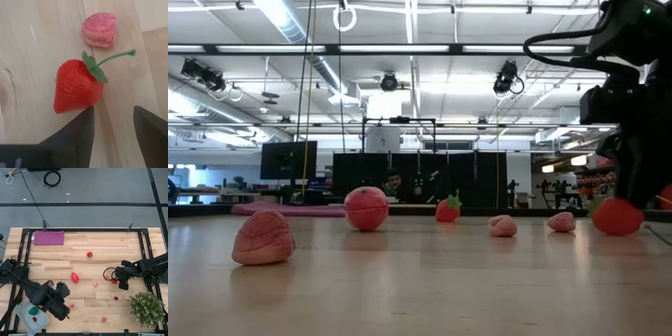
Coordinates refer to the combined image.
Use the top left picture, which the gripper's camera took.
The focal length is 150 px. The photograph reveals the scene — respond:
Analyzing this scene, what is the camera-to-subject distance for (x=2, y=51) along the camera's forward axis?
0.149 m

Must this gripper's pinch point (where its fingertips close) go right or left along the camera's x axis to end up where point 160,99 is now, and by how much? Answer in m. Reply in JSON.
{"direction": "right", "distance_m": 0.044}

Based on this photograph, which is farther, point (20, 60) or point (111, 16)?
point (20, 60)

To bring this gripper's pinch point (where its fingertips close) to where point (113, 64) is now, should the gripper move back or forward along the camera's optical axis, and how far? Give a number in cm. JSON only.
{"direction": "forward", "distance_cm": 2.7}

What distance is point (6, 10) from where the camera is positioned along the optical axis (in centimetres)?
15.1

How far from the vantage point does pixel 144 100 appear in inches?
5.06

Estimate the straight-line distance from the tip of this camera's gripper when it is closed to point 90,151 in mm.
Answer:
35

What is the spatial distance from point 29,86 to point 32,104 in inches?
0.65

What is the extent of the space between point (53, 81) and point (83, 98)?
1.64 inches

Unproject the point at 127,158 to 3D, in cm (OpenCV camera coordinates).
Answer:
(3.8, 6.5, 12.7)

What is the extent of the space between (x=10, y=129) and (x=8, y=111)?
0.052ft

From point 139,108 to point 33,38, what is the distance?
0.113 meters

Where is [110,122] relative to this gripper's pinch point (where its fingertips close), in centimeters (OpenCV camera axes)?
(0.0, 1.4, 2.4)

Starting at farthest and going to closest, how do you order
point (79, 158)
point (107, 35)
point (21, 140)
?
point (21, 140) > point (107, 35) > point (79, 158)

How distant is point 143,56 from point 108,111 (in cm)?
5.9

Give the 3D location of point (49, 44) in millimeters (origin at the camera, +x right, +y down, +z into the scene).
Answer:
(-31, -37, 143)

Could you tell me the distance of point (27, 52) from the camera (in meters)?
0.145

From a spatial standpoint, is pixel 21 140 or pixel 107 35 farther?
pixel 21 140

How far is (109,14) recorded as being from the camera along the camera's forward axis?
125 millimetres

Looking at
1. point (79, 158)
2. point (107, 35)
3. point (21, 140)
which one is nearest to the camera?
point (79, 158)

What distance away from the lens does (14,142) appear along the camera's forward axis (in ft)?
0.464

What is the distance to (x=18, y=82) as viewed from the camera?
0.474ft

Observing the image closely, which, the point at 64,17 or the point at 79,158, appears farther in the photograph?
the point at 64,17

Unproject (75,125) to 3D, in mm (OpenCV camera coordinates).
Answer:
(-4, 20, 75)

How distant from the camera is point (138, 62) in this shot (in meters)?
0.131

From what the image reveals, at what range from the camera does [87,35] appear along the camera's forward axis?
0.418 feet
